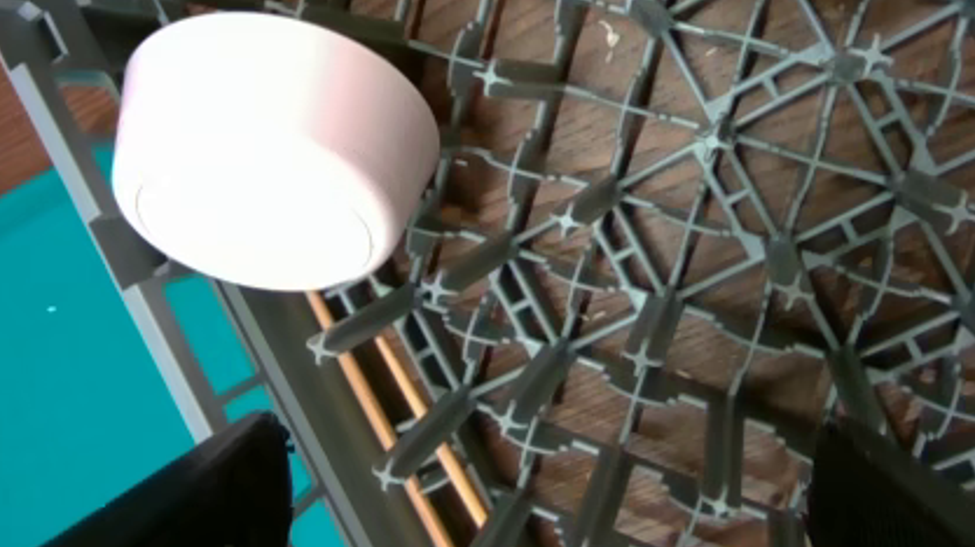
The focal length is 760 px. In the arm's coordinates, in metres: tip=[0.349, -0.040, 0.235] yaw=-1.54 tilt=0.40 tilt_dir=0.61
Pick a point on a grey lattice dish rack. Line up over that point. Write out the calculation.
Grey lattice dish rack: pixel (690, 274)
Going straight down, the gripper lands at: (675, 208)
Gap right in the image: about 0.006 m
Gap up in the image: about -0.027 m
Image right, in the arm's axes = (cos(yaw), sin(yaw)) = (cos(-1.54), sin(-1.54)) = (0.031, -1.000)
Image up, in the arm's axes = (-sin(yaw), cos(yaw)) = (1.000, 0.031)
Move = gap right * image right + gap up * image up = 0.006 * (0.031, -1.000) + (-0.027) * (1.000, 0.031) = (-0.027, -0.007) m
New position = tip + move = (0.349, -0.040) + (-0.027, -0.007) = (0.322, -0.047) m
Length of the move = sqrt((-0.027)^2 + (-0.007)^2) = 0.028 m
Lined up to begin with (within 0.02 m)? 0.028 >= 0.02, so no
